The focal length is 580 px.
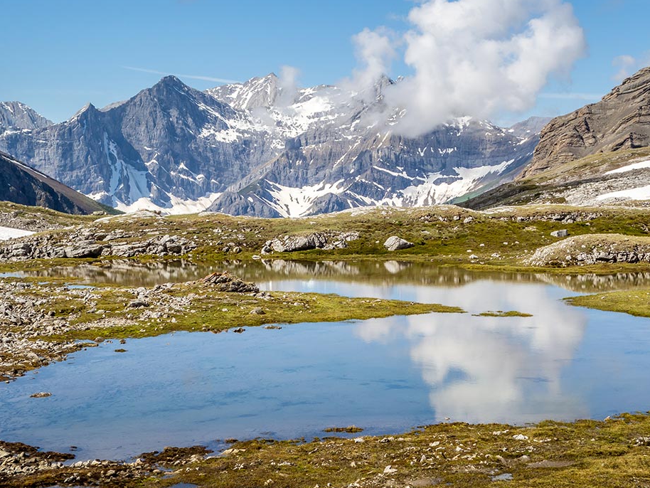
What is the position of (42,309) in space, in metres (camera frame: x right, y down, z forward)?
(-34.42, 7.94, 72.72)

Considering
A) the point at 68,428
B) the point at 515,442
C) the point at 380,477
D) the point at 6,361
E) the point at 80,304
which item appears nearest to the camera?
the point at 380,477

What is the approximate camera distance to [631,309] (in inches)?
2938

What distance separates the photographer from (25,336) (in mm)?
58881

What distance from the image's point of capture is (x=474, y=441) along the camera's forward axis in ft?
98.1

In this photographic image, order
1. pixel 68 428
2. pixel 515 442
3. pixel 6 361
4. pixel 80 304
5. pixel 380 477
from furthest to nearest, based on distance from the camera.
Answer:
pixel 80 304
pixel 6 361
pixel 68 428
pixel 515 442
pixel 380 477

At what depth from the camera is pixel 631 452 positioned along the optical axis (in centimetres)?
2664

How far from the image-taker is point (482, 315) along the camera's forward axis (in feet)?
241

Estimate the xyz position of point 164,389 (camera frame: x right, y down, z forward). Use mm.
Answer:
(-11690, 10659, 43225)

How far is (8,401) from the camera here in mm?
39052

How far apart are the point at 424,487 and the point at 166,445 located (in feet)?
49.4

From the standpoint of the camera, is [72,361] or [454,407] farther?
[72,361]

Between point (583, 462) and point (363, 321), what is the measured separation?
1848 inches

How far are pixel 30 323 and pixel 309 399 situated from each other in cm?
3934

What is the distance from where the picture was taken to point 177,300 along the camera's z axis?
257ft

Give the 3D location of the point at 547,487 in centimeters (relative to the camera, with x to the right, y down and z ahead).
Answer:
(884, 968, 2264)

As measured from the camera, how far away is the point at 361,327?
68317mm

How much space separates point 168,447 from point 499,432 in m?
18.0

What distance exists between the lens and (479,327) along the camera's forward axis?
215ft

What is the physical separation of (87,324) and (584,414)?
2063 inches

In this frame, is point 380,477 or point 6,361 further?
point 6,361

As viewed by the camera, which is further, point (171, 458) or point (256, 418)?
point (256, 418)

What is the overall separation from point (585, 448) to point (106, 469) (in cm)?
2295
